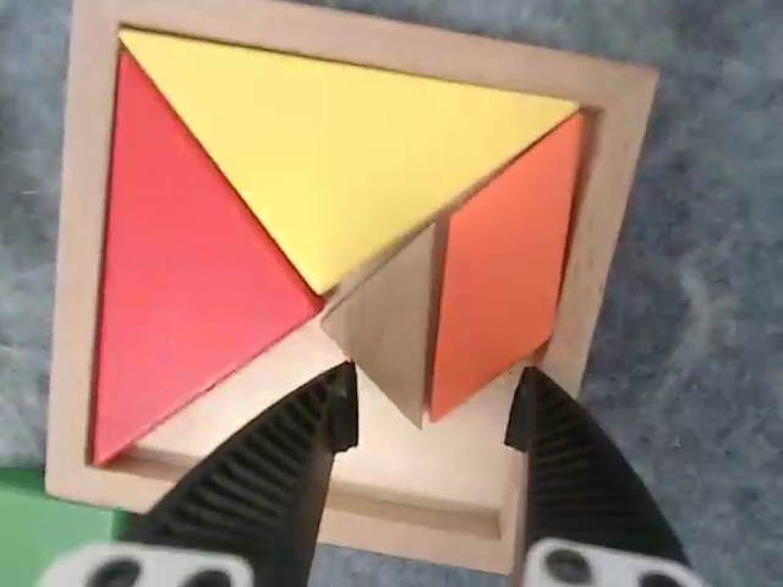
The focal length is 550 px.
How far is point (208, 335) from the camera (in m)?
0.125
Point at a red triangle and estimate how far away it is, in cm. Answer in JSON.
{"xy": [202, 290], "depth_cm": 12.3}
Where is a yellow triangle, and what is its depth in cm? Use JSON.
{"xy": [340, 153], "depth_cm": 11.6}
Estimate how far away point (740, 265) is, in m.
0.127
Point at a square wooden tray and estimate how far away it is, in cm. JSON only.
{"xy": [404, 500], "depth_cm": 14.1}
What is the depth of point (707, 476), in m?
0.137
